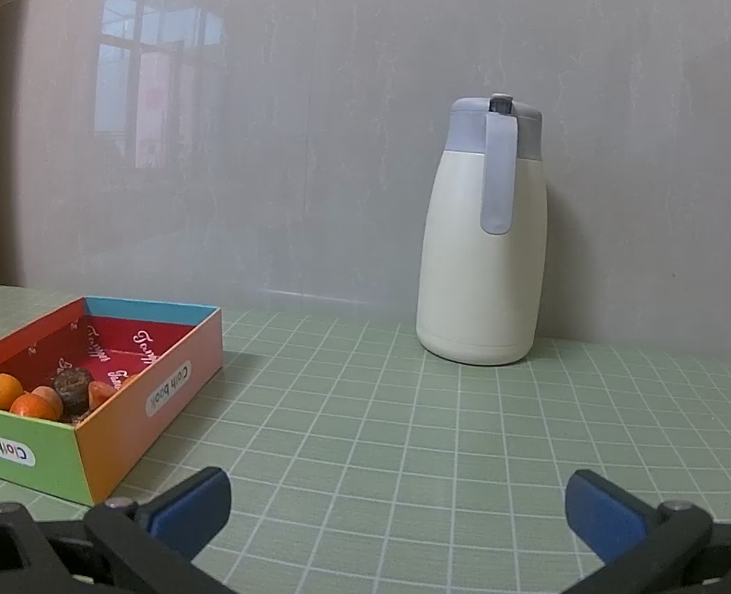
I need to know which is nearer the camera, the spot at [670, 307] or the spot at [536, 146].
the spot at [536, 146]
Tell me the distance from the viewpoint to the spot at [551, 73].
0.555 meters
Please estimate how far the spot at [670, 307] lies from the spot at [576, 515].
0.583 meters
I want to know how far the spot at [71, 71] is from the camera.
0.687 meters
